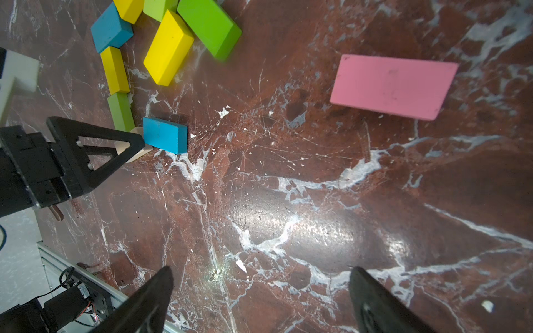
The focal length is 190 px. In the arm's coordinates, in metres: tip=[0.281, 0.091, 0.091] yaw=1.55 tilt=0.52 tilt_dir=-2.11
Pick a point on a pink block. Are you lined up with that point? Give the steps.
Pink block: at (393, 87)
Where the gripper would land: (304, 208)
Offset right in the image ≈ 0.054 m
Offset up in the image ≈ 0.091 m
Image right, in the arm's axes = (cos(yaw), sin(yaw)) = (cos(1.55), sin(1.55)) = (0.021, 1.000)
Image up, in the arm's axes = (-sin(yaw), cos(yaw)) = (-1.000, 0.021)
Move = offset right * image right + offset up * image up = 0.054 * (0.021, 1.000) + 0.091 * (-1.000, 0.021) = (-0.090, 0.056) m
Target = tip + move = (0.281, 0.091) + (-0.090, 0.056) = (0.191, 0.147) m
Length of the move = sqrt((-0.090)^2 + 0.056^2) = 0.106 m
Lined up (within 0.02 m)? 0.106 >= 0.02, so no
